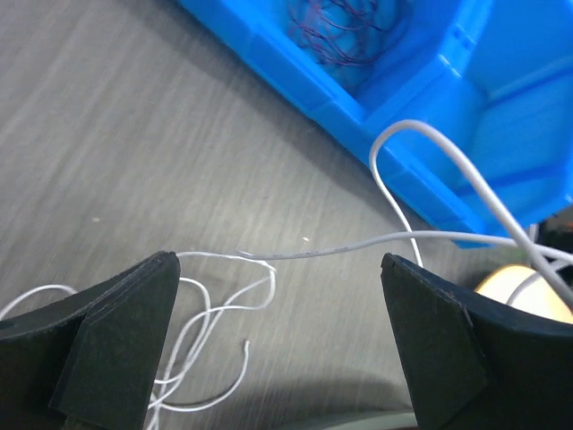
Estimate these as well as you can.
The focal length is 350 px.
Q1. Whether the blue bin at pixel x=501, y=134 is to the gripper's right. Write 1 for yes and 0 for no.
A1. 1

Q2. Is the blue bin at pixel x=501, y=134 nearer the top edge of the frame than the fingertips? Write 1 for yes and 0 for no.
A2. 1.

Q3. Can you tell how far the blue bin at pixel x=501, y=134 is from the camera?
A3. Around 14.5 inches.

